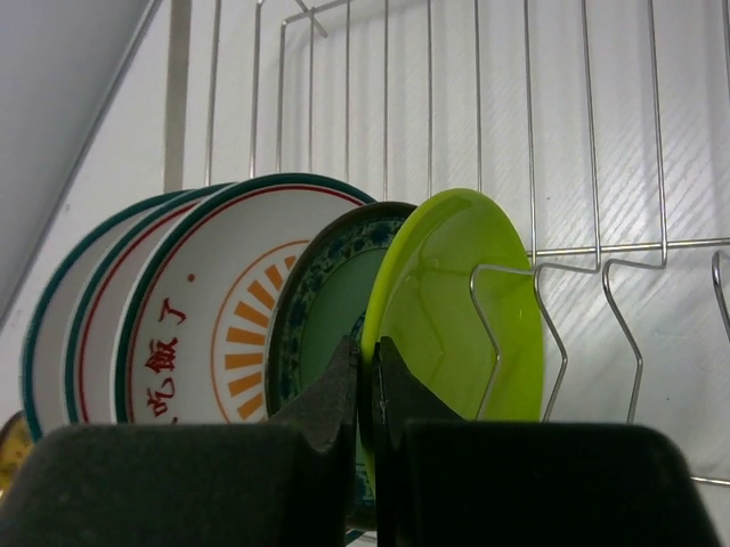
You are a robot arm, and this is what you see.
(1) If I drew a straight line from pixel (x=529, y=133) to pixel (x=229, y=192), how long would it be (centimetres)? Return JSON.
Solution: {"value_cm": 18.1}
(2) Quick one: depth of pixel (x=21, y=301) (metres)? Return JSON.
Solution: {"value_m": 0.520}
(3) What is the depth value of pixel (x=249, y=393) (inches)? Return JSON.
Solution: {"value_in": 7.7}
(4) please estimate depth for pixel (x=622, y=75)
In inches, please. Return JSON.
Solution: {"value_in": 9.8}
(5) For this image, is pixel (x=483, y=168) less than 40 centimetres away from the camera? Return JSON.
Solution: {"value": true}
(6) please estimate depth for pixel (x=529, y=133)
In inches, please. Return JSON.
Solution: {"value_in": 10.5}
